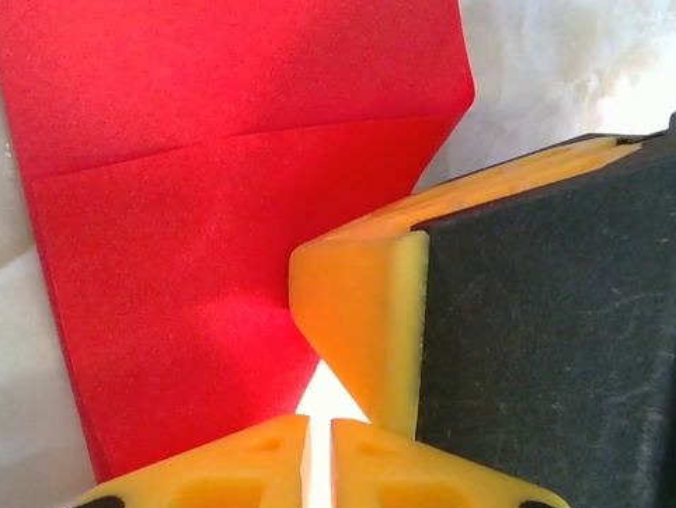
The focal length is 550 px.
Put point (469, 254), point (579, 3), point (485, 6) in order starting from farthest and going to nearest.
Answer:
point (579, 3) > point (485, 6) > point (469, 254)

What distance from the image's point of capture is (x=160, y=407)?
9.7 cm

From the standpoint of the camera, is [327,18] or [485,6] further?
[485,6]

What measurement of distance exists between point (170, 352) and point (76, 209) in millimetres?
30

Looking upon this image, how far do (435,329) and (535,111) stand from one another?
10.3 cm

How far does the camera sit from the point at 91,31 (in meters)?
0.08

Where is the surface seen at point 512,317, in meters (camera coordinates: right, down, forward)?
(0.022, 0.008, 0.071)

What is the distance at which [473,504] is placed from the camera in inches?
2.63

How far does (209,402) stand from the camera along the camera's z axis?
103mm

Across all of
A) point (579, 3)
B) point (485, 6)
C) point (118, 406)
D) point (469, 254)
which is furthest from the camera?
point (579, 3)

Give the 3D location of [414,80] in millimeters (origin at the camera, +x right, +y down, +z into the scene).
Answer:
(17, -38, 122)

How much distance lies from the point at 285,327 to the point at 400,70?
0.06 meters

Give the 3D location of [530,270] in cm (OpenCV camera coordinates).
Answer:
(2.4, 0.2, 6.9)

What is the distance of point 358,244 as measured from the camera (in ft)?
0.26

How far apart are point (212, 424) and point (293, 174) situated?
0.164 feet

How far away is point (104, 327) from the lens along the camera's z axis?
0.289 ft

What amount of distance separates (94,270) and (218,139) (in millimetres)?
30

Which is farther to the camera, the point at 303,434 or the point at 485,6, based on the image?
the point at 485,6

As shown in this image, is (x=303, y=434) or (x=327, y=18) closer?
(x=303, y=434)

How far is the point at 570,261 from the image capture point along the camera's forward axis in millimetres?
69

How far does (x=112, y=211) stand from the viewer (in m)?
0.09

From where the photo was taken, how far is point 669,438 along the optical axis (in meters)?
0.08

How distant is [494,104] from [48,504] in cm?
12.9
